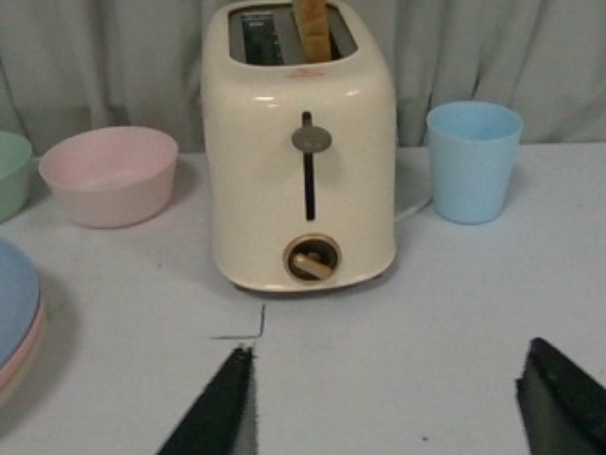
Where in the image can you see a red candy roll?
No red candy roll visible.
Estimate how far from the lens the spot at <531, 167> is.
688 mm.
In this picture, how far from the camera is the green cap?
Can't see any green cap.
how far the spot at <37, 294> from the toaster @ <302, 177>
184 mm.
